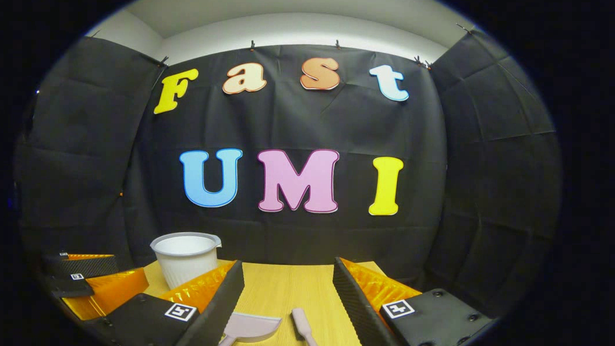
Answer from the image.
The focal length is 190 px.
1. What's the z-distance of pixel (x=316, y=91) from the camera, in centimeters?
around 67.1 cm
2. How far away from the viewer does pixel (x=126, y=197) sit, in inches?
around 23.3 in
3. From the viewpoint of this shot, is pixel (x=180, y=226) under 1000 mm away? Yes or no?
yes
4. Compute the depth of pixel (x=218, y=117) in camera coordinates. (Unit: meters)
around 0.673 m
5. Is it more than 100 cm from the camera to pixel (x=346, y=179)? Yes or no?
no
